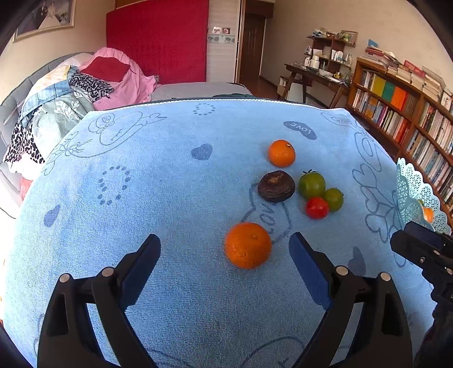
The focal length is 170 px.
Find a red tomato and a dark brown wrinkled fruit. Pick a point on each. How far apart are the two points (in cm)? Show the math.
Red tomato: at (317, 208), depth ≈ 17.0 cm
Dark brown wrinkled fruit: at (276, 187), depth ≈ 18.5 cm
Difference across the image ≈ 5.0 cm
Depth difference = 18.5 − 17.0 = 1.5 cm
Total distance = √(difference across the image² + depth difference²) = √(5.0² + 1.5²) = 5.2 cm
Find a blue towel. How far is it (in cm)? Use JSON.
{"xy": [170, 198], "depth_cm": 18.7}
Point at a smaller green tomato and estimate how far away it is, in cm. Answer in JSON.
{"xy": [333, 199], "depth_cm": 17.7}
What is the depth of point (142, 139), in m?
0.26
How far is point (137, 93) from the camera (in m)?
1.24
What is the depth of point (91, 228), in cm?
14.6
